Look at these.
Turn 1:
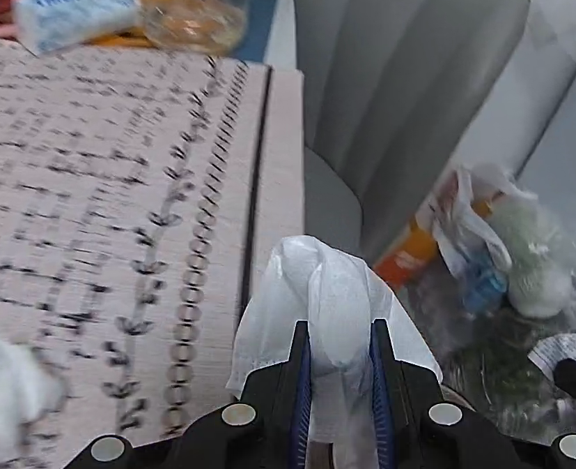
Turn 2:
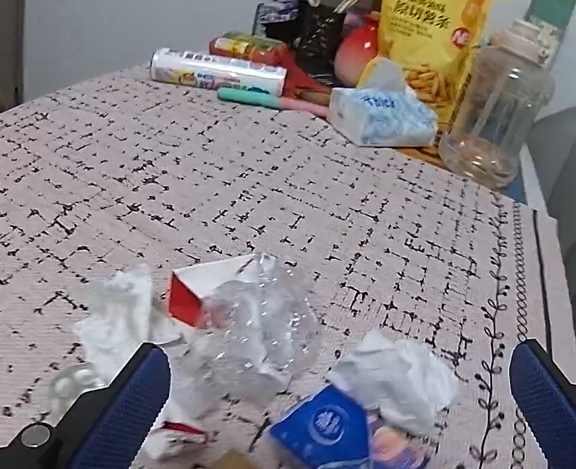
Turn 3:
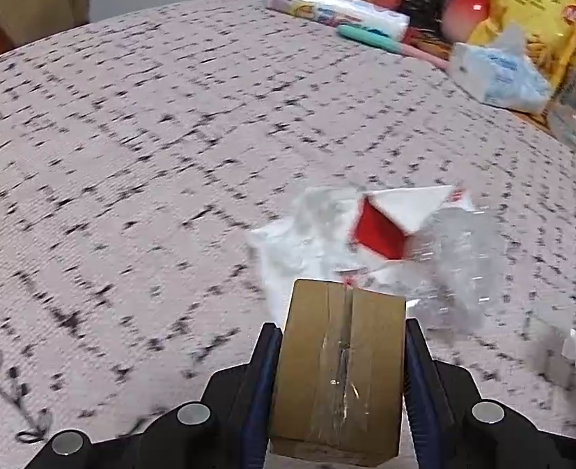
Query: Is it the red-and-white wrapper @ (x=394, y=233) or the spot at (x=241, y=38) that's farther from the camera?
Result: The more distant is the spot at (x=241, y=38).
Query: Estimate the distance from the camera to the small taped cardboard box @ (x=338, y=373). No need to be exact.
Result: 10cm from the camera.
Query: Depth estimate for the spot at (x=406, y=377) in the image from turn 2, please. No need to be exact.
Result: 21cm.
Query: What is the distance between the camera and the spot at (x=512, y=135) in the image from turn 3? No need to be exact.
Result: Somewhere near 45cm.
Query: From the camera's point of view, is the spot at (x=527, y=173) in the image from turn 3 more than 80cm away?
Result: No
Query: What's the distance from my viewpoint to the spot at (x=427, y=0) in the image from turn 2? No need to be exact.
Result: Depth: 60cm.
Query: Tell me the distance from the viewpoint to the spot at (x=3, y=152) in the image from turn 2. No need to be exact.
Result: Around 38cm.
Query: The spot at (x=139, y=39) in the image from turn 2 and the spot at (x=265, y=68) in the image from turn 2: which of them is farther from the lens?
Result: It would be the spot at (x=139, y=39) in the image from turn 2.
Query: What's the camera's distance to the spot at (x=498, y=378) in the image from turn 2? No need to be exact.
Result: About 27cm from the camera.
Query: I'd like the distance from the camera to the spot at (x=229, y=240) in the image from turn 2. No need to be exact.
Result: I'd say 34cm.
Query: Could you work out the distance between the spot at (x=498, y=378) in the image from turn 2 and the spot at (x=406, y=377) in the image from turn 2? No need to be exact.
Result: 12cm
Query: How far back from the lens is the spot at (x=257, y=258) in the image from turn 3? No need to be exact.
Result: Roughly 23cm.
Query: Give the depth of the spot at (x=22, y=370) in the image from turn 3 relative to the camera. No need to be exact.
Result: It's about 15cm away.
